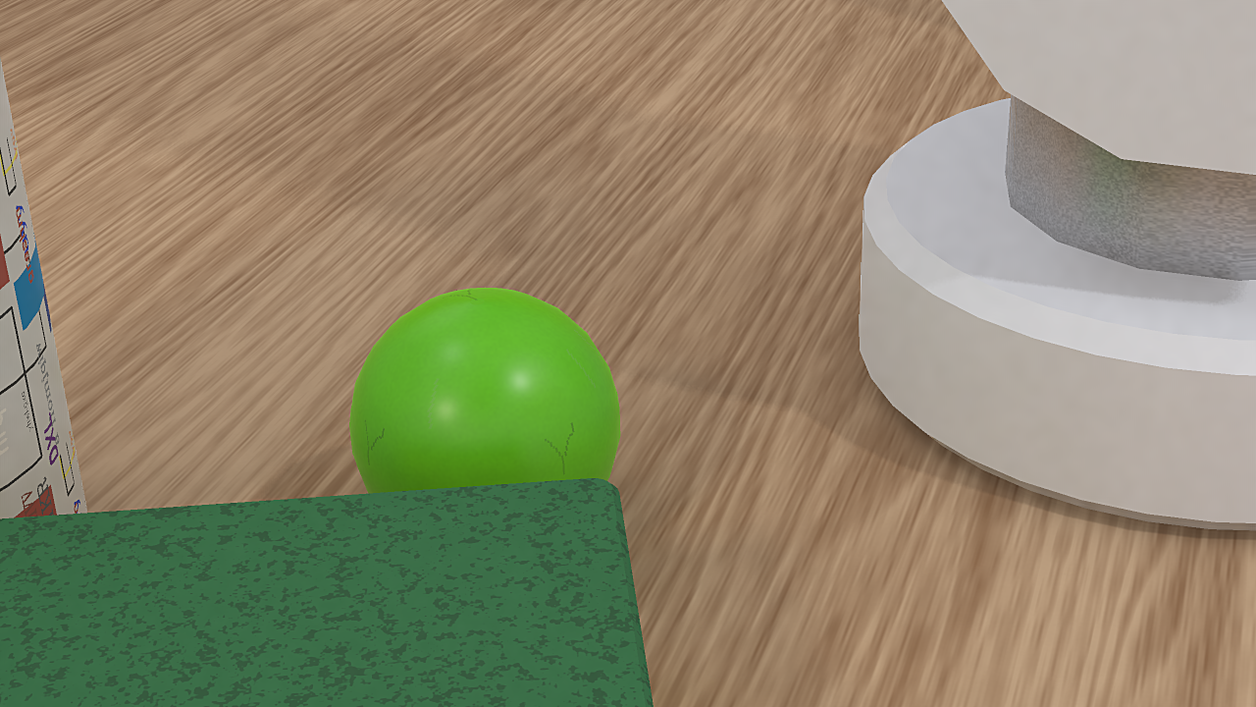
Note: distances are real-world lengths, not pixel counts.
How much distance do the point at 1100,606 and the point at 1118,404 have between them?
3.3cm

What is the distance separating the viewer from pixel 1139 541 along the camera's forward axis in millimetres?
302

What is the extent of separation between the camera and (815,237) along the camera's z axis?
16.11 inches

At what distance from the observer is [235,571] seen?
0.241 m

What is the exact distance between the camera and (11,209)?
269 mm

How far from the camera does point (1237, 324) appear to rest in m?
0.293

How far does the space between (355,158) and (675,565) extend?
192mm

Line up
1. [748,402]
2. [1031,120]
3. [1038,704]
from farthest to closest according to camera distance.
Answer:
[748,402], [1031,120], [1038,704]

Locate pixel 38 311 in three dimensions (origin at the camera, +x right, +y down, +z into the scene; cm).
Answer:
(-8.9, -0.6, 28.0)

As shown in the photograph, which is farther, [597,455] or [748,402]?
[748,402]

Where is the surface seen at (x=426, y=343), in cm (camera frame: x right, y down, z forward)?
(-3.1, -0.2, 28.3)

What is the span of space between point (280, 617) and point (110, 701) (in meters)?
0.024

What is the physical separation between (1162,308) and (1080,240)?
0.025 metres

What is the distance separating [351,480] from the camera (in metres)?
0.325

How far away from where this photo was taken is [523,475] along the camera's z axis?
0.916 ft

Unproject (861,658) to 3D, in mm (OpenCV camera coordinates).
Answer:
(35, 45, 277)

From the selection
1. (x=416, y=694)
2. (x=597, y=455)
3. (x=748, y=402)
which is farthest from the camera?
(x=748, y=402)

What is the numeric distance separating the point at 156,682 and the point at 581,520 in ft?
0.196

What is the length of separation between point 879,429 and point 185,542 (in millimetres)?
137

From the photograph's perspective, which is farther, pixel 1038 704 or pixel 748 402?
pixel 748 402

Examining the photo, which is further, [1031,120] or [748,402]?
[748,402]

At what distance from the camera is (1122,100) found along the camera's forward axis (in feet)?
0.931

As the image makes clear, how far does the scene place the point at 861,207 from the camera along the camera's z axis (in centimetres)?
42.3
